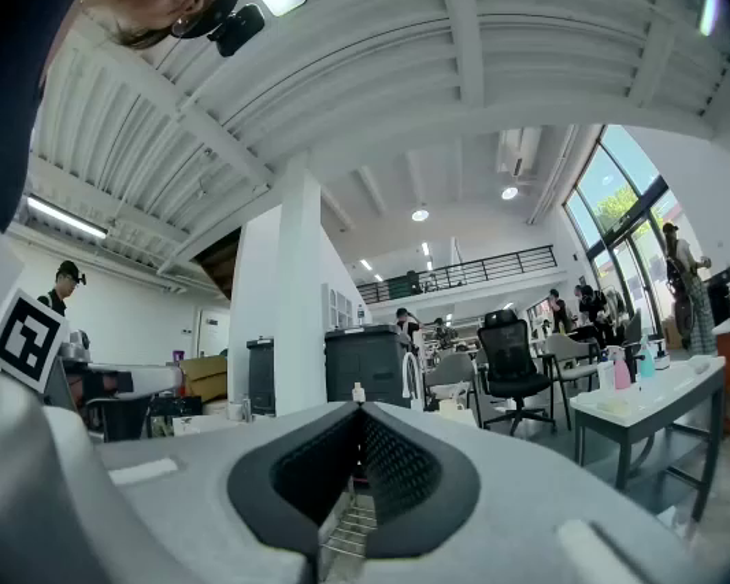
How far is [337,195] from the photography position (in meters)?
6.302

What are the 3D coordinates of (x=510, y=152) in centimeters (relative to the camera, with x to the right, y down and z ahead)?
(336.5, -327.2, 377.8)

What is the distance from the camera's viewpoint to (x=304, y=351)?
3.717ft

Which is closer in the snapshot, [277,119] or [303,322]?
[303,322]

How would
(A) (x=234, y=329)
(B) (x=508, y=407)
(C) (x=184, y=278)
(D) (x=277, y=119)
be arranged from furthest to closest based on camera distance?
1. (C) (x=184, y=278)
2. (B) (x=508, y=407)
3. (A) (x=234, y=329)
4. (D) (x=277, y=119)

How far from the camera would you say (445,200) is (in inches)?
244.94

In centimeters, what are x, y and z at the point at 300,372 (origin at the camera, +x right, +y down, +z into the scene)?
(-35.4, 43.9, 106.2)

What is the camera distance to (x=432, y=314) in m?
6.658

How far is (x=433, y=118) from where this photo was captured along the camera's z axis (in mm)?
1281

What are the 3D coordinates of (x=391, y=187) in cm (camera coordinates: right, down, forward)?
(80.2, -323.4, 602.8)

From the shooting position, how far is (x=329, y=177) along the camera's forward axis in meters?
1.709

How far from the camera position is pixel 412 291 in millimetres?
6733

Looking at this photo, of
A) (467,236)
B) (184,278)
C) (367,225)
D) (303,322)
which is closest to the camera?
(303,322)

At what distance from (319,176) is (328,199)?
4888 millimetres

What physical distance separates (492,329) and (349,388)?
5.301 feet

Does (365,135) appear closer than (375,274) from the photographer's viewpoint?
Yes

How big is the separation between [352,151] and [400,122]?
0.440 metres

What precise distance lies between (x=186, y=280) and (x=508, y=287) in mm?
7932

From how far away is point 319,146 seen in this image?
63.47 inches

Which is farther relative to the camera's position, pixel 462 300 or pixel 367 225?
pixel 367 225

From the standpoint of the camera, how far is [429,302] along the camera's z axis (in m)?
6.316

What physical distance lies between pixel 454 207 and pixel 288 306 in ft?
22.110

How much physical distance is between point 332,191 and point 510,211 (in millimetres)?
5731
